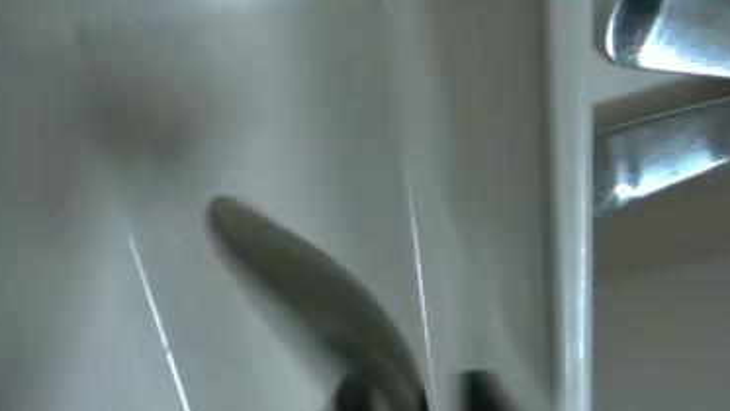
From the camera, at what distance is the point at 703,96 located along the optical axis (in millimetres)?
129

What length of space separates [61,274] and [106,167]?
0.024 metres

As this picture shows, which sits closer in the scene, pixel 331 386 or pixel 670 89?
pixel 670 89

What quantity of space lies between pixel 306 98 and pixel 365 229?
0.031 m

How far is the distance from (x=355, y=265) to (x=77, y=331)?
57mm

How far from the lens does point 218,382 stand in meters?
0.145

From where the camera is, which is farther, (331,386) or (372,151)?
(331,386)

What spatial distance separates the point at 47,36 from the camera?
11.2 centimetres

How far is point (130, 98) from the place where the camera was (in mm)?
118

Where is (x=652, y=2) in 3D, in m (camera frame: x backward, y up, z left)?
(-0.122, 0.041, -0.058)

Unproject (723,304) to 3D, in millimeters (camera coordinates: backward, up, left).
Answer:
(-137, -23, -81)

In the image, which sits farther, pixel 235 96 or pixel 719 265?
pixel 719 265

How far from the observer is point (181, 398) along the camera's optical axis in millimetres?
144

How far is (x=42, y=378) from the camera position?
138 millimetres

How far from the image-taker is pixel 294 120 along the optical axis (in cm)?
12.6

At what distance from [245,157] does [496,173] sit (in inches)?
2.00

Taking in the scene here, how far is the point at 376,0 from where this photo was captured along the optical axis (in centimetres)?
11.8

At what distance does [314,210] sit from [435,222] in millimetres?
26

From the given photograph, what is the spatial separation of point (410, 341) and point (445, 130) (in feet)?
0.163

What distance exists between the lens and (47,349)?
135 millimetres

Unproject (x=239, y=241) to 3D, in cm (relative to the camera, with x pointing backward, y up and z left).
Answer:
(-13.1, -0.7, 2.5)
